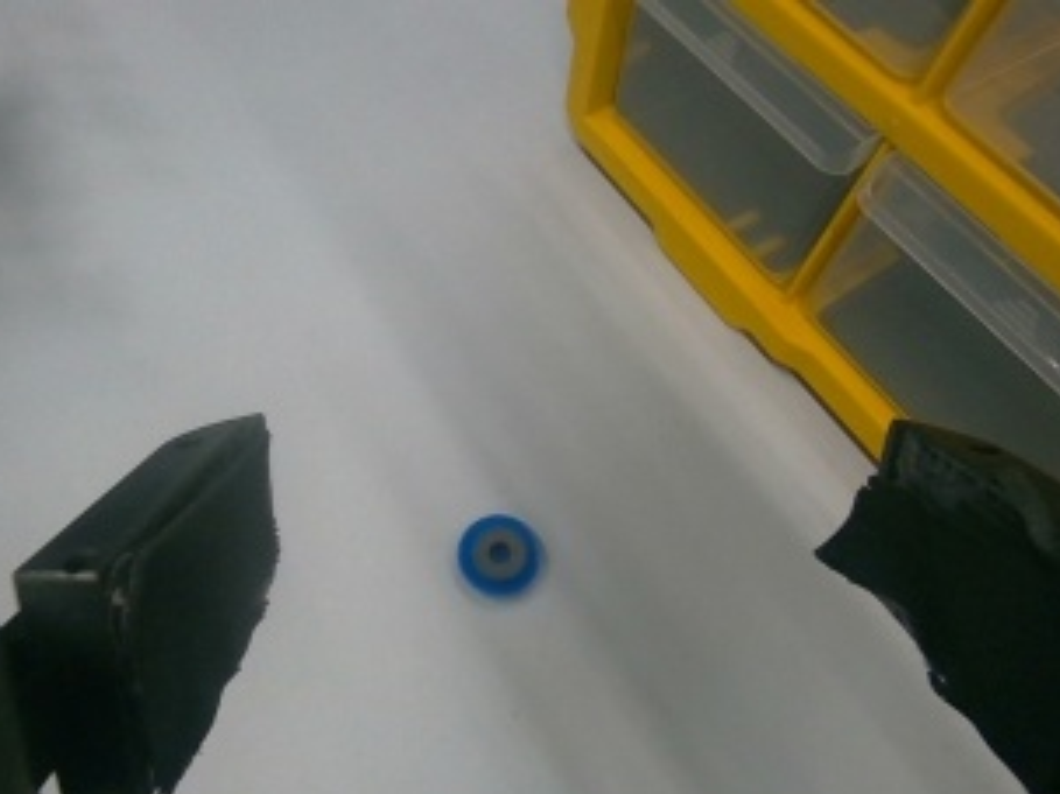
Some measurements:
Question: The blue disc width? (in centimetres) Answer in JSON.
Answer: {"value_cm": 3}

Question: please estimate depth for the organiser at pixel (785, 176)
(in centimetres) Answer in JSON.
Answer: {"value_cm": 26}

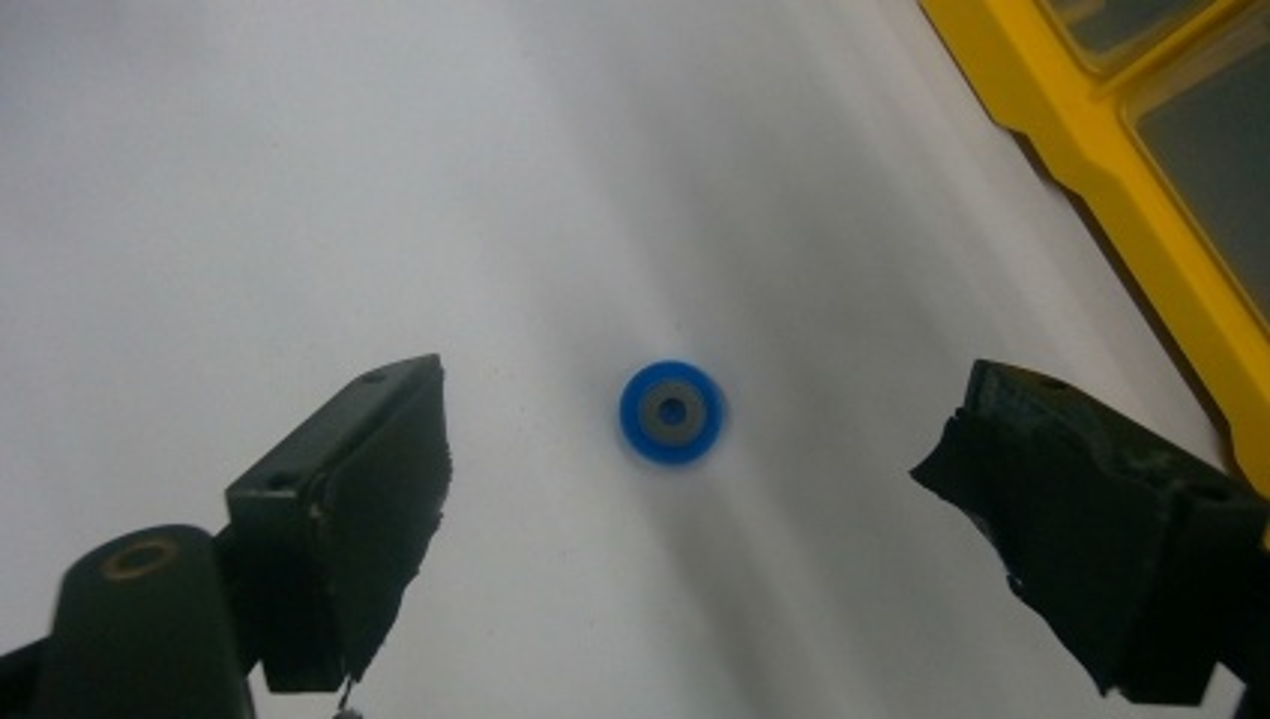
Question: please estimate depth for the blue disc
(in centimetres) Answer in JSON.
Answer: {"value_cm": 19}

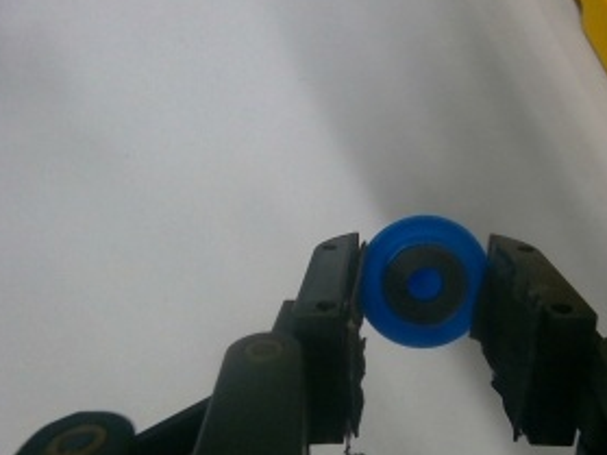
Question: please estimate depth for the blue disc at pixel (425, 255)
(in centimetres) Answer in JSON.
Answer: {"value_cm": 8}

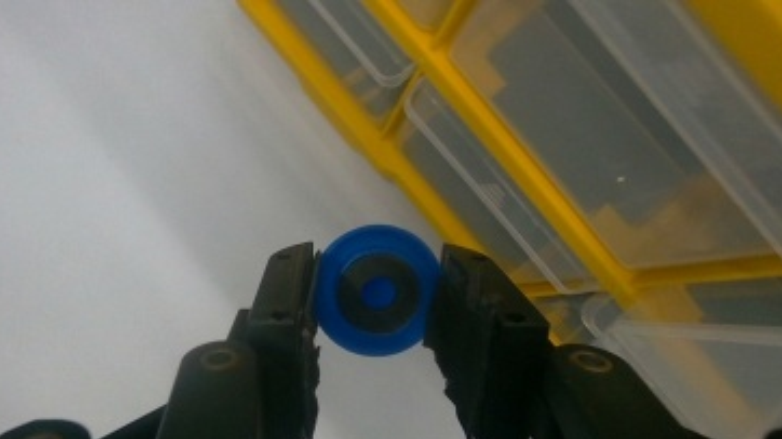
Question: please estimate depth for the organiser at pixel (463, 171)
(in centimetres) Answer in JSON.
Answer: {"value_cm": 21}

